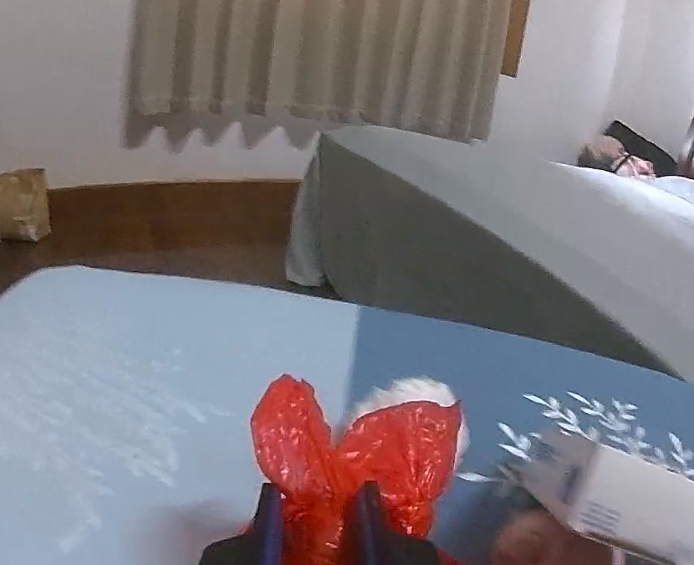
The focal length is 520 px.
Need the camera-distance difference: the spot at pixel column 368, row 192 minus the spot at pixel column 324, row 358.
1.0 m

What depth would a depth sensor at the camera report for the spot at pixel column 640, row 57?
2.5 m

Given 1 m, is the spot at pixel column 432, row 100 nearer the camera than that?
no

